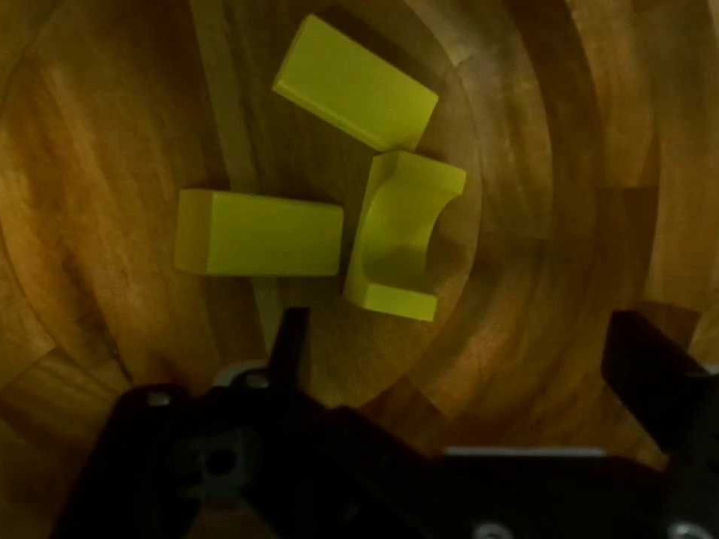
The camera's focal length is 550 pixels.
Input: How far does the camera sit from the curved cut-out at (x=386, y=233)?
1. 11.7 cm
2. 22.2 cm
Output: 2. 22.2 cm
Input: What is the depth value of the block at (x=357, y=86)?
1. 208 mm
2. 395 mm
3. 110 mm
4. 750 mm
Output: 1. 208 mm
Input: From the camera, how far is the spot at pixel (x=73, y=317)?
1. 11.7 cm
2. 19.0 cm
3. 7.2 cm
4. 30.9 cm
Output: 2. 19.0 cm
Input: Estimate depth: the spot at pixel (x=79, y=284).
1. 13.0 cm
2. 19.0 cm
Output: 2. 19.0 cm
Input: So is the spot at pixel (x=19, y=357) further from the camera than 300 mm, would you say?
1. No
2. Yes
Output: 1. No
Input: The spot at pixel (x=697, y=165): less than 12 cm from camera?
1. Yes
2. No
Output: 2. No
